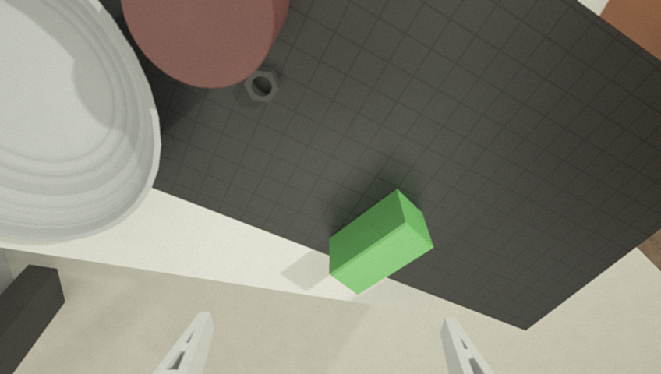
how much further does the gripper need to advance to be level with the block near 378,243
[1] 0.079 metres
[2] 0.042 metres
1
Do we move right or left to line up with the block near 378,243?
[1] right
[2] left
1
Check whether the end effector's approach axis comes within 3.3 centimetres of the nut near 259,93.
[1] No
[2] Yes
1
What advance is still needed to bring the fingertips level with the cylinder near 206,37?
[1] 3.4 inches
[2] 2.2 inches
2
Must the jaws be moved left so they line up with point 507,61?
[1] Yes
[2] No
2
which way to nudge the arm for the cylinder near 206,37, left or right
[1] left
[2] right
1
